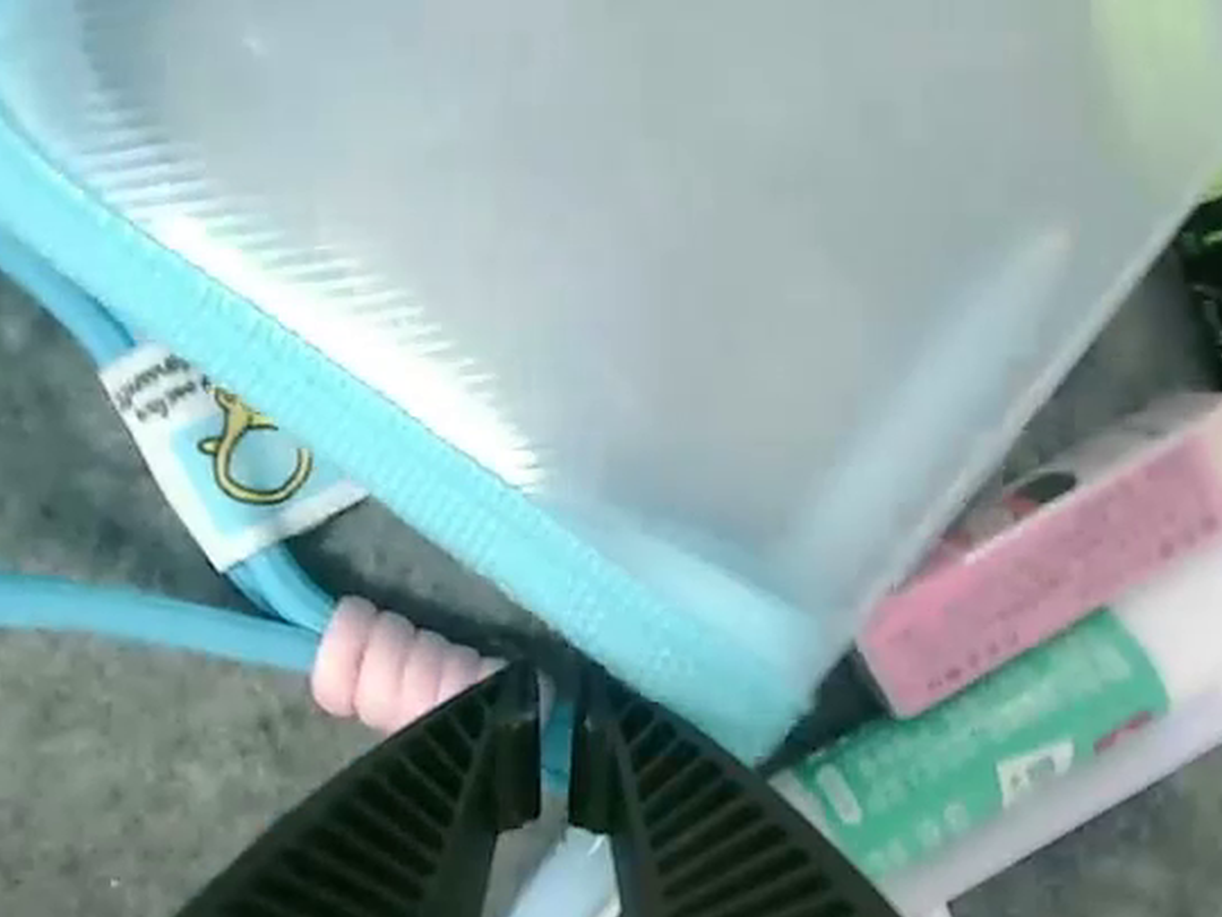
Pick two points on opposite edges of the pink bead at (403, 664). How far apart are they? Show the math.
Real size ≈ 1.6 cm
Edges: (375, 727), (420, 630)
Size in pixels = √((420 - 375)² + (727 - 630)²) = 107 px
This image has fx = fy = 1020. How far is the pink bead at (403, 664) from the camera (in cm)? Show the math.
Distance from the camera = focal length · real size / size in pixels = 1020 · 1.6 / 107 = 15.3 cm
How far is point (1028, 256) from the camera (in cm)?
14.9
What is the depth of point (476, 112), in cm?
14.5
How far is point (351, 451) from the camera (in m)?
0.130
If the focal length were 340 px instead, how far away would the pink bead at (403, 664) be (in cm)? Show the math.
Distance from the camera = focal length · real size / size in pixels = 340 · 1.6 / 107 = 5.1 cm
